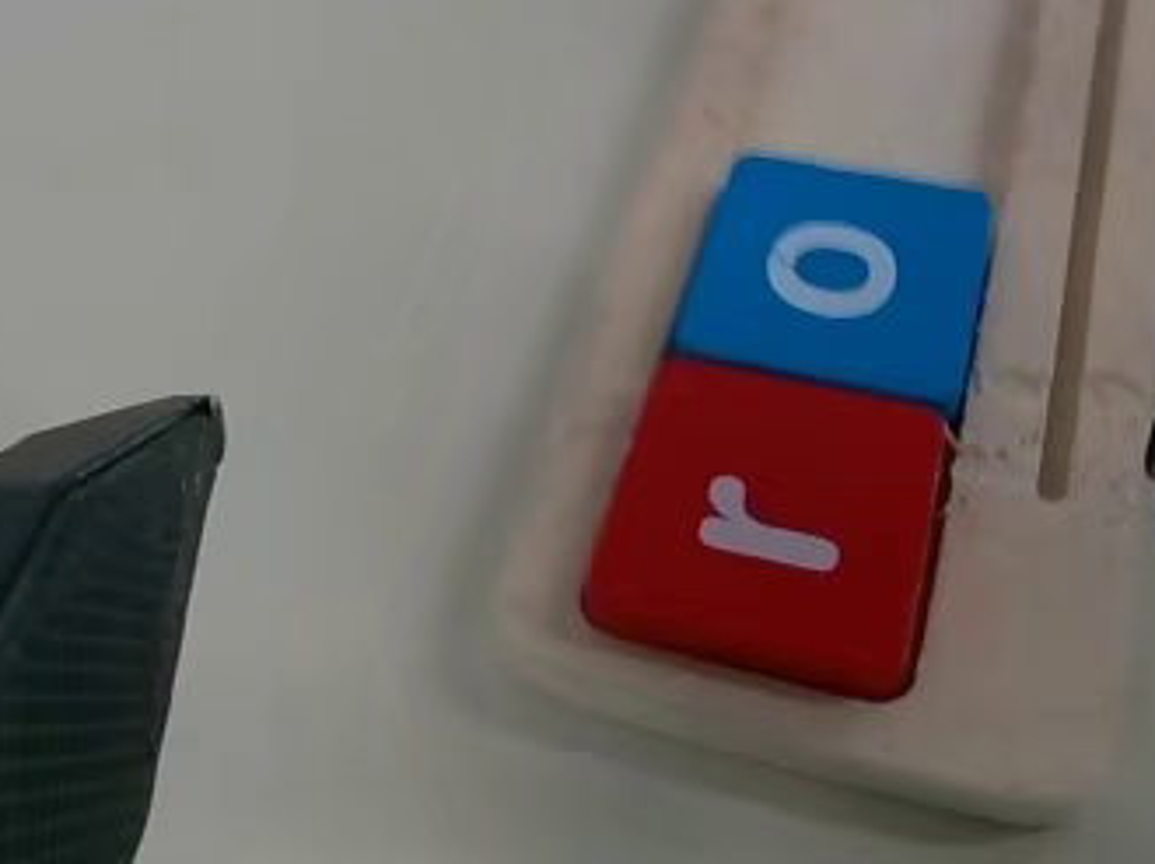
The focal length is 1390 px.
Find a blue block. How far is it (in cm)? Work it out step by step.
Location: (838, 274)
Edge pixels: (705, 243), (981, 307)
Span in the image = √((981 − 705)² + (307 − 243)²) = 283 px
True span ≈ 3.1 cm
Distance from the camera = focal length × true span ÷ span in the image = 1390 × 3.1 ÷ 283 = 15.2 cm
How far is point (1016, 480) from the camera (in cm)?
14.4
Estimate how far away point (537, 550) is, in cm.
14.4
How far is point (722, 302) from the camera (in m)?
0.15
